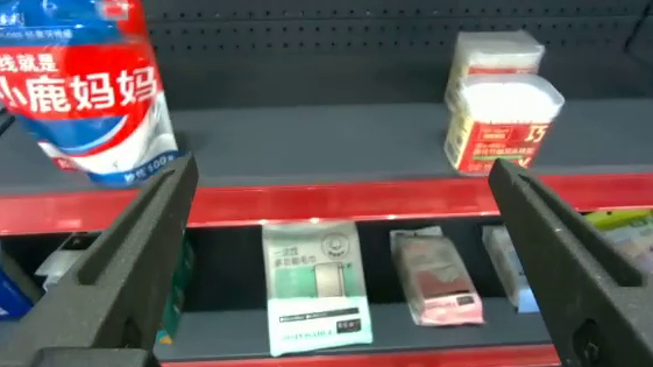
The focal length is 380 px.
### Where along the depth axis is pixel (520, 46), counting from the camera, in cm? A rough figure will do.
Its depth is about 42 cm.

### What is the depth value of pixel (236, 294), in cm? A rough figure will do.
It's roughly 72 cm from the lens.

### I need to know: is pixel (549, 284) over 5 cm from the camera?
yes

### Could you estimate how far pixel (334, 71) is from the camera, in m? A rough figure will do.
Approximately 0.55 m.

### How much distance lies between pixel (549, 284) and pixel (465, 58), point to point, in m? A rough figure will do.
It comes to 0.39 m.

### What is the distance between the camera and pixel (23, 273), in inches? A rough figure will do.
It's about 25 in away.

